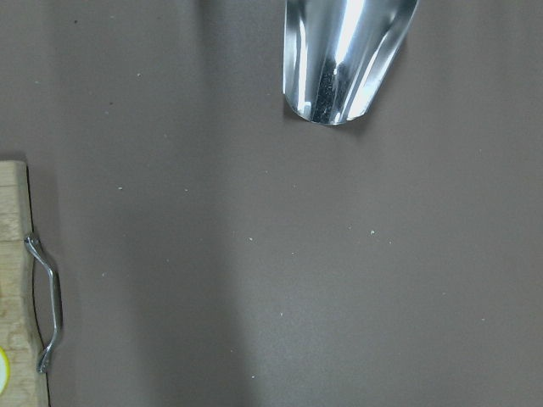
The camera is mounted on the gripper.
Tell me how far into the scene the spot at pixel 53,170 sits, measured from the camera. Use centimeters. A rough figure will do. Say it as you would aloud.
Thirty-three centimetres.
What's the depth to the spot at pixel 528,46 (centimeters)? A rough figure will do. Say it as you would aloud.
Thirty-two centimetres.
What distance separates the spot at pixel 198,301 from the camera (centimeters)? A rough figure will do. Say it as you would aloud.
Thirty-four centimetres.
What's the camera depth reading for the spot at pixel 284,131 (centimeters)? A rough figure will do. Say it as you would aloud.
Thirty-three centimetres.
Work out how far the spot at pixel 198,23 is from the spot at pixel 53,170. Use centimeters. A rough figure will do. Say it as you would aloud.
Seventeen centimetres.
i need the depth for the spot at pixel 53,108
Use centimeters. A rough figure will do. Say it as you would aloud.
Thirty-three centimetres.
